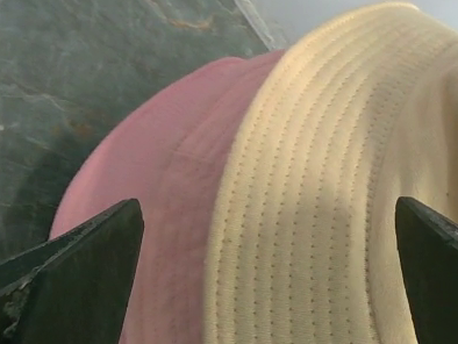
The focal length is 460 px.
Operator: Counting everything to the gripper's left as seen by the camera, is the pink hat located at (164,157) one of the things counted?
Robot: yes
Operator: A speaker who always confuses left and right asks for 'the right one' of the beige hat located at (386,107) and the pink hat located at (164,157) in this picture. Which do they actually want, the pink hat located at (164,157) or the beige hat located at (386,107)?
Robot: the pink hat
